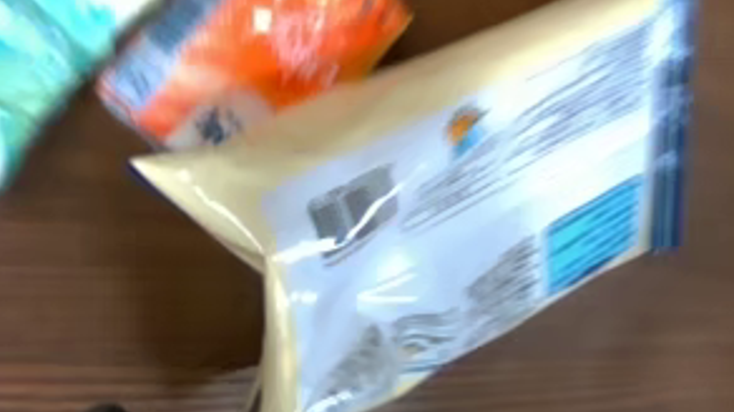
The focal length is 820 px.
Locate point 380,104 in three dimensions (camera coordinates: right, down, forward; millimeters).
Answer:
(4, -28, 227)

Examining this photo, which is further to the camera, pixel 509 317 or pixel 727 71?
pixel 727 71

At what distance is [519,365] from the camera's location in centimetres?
34.6

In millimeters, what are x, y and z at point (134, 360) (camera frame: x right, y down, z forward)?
(-69, 47, 263)

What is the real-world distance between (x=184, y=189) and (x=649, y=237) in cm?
22.9

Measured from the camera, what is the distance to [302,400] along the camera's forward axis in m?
0.23

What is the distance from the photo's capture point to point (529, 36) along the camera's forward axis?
261 mm

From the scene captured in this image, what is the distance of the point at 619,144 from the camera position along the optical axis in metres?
0.31

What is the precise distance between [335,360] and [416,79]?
0.271ft

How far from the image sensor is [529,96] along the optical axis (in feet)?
0.85

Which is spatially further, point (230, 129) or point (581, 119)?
point (581, 119)

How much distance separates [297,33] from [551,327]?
0.614 feet

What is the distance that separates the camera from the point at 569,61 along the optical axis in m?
0.27

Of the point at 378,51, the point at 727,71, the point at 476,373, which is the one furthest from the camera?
the point at 727,71

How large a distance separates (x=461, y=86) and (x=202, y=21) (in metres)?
0.07

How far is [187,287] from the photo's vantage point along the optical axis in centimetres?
26.4

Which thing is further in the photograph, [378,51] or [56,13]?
[378,51]

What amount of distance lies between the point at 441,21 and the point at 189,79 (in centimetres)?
10.0

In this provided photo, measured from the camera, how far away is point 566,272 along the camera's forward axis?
313 mm

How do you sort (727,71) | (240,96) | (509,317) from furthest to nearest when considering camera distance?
(727,71)
(509,317)
(240,96)

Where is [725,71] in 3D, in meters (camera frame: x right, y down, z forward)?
(0.167, -0.063, 0.359)

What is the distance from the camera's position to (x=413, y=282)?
0.808 feet

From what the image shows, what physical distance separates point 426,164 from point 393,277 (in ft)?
0.11
